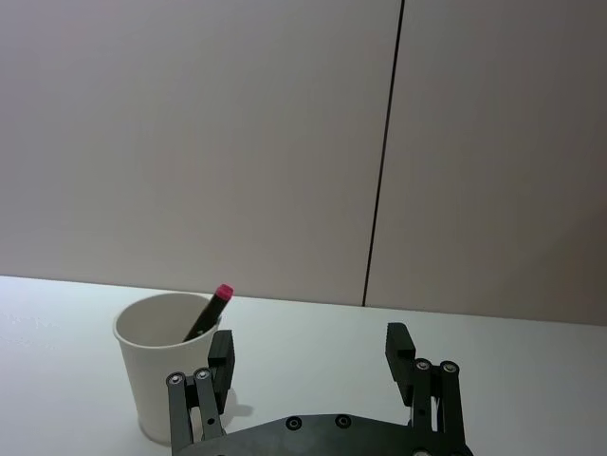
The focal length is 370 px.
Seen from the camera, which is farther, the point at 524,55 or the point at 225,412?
the point at 524,55

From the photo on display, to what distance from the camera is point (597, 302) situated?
1.777ft

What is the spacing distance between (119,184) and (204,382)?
467mm

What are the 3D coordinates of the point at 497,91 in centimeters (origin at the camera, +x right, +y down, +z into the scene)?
(23.8, -16.6, 45.0)

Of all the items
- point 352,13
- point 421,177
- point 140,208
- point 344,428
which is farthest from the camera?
point 140,208

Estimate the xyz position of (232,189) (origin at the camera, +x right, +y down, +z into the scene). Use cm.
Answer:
(-9.6, -5.4, 52.1)

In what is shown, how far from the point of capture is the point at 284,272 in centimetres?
56.1

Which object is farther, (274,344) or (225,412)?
(274,344)

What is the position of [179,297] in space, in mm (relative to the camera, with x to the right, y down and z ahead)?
(-119, 67, 363)

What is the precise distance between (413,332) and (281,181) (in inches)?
10.85

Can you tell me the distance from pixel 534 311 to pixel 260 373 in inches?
16.49

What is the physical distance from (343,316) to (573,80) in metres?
0.412

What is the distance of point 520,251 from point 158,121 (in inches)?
20.76

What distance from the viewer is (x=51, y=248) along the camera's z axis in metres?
0.572

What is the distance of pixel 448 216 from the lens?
1.677ft

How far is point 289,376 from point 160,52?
42.2cm

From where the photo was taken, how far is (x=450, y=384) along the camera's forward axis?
0.450 feet

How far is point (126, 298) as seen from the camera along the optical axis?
21.64 inches

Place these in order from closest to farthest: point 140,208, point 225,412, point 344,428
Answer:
point 344,428 → point 225,412 → point 140,208

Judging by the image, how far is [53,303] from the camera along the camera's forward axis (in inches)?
20.71

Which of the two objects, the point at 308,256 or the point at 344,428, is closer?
the point at 344,428

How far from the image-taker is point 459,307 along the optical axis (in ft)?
1.842

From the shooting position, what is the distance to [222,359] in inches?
5.83
